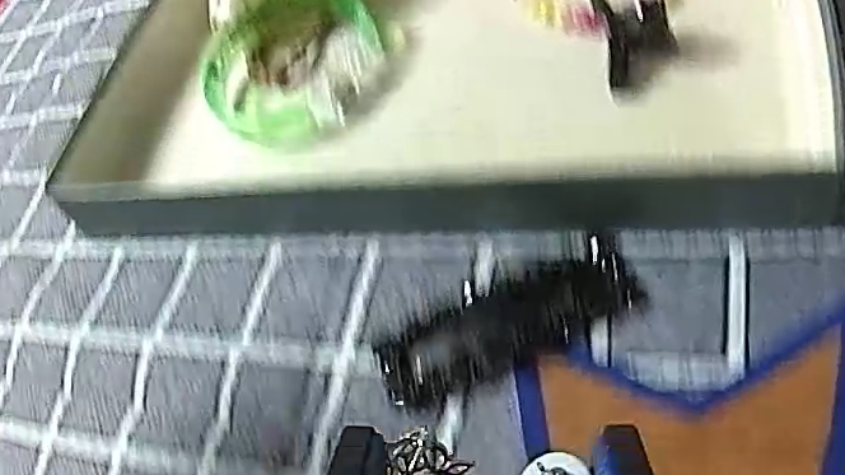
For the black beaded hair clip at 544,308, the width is 2.6 centimeters.
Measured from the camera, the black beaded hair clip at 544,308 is 22.9 centimeters away.
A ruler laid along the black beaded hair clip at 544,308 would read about 8.1 centimeters.
